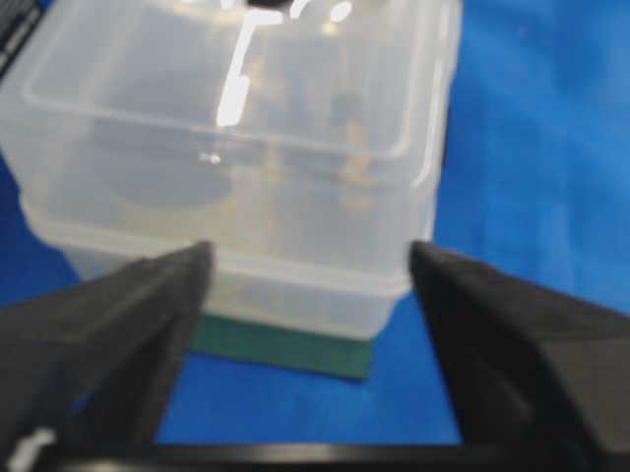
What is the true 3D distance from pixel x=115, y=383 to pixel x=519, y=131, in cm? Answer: Around 35 cm
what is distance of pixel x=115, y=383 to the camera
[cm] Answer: Around 13 cm
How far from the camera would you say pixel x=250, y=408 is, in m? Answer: Around 0.31 m
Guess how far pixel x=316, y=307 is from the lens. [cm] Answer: Around 29 cm
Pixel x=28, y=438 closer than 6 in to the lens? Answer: Yes
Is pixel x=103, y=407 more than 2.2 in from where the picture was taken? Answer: Yes
